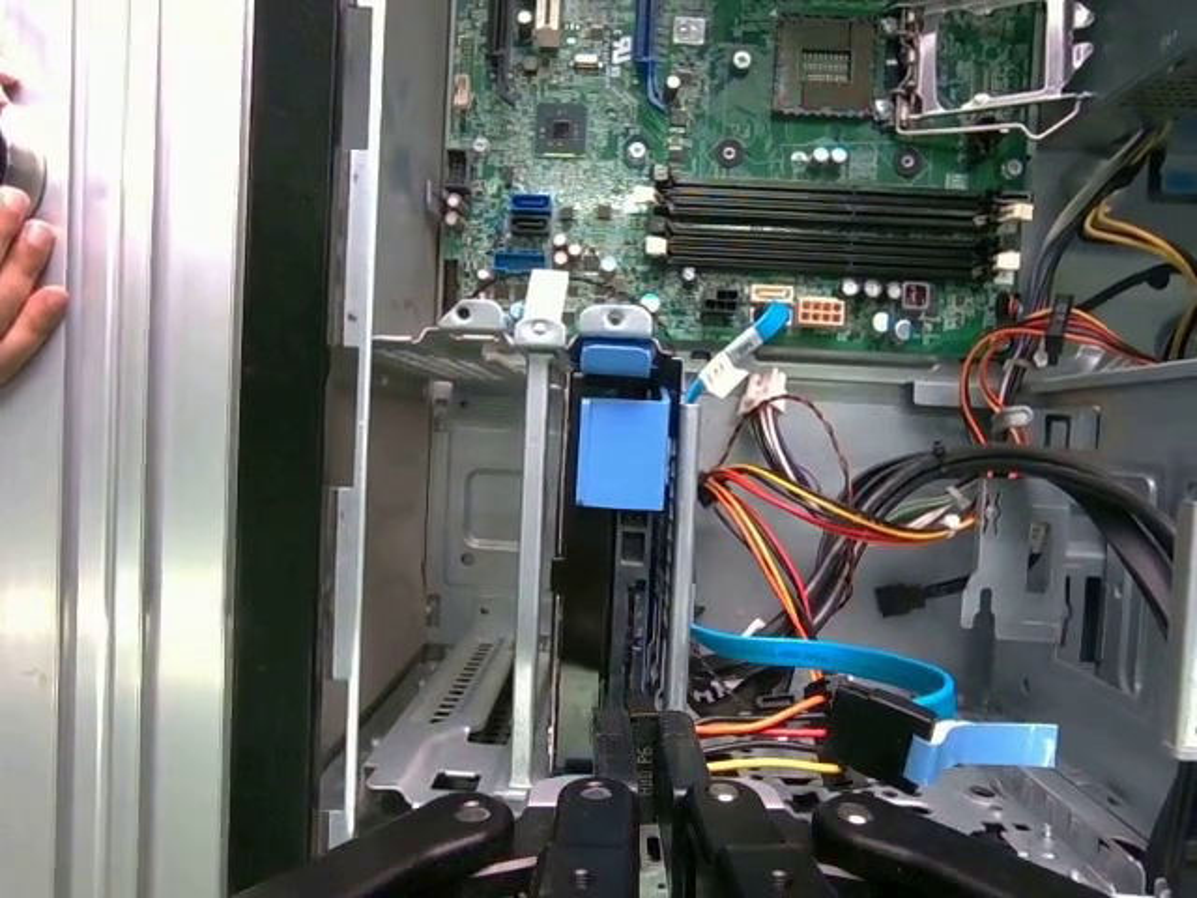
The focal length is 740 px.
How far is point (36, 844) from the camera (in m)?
0.35
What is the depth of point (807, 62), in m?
0.31
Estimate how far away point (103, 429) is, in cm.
34.0
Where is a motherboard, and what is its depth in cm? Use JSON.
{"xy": [704, 158], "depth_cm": 31.0}
